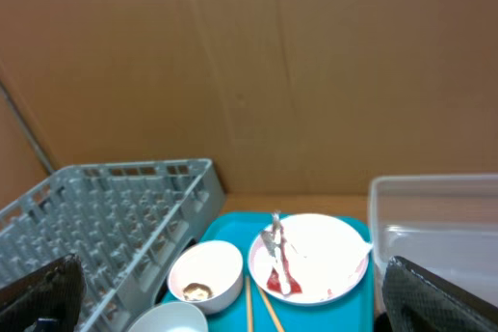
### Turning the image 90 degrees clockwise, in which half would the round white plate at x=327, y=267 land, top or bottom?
bottom

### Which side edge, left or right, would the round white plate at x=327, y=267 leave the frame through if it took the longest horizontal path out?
left

